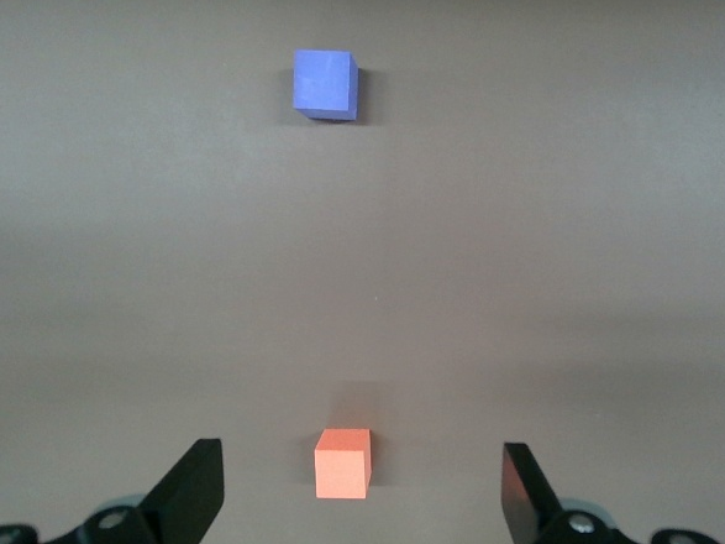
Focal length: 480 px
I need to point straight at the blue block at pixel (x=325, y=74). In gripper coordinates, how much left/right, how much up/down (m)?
0.063 metres left and 0.234 metres up
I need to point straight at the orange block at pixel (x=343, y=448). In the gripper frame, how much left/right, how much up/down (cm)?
5.2 centimetres left and 19.7 centimetres down
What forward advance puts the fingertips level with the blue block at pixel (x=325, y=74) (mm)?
372 millimetres
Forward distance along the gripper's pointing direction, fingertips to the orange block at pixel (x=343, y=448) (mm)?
401 millimetres
